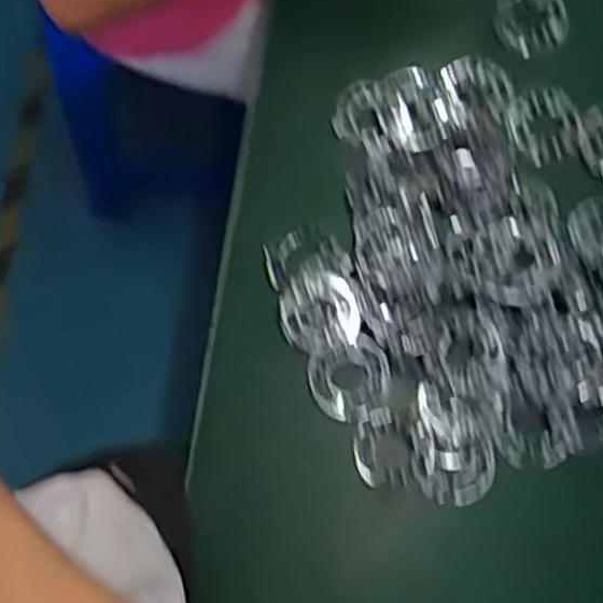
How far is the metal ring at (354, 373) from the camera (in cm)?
60.8
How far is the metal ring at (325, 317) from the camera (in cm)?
61.5
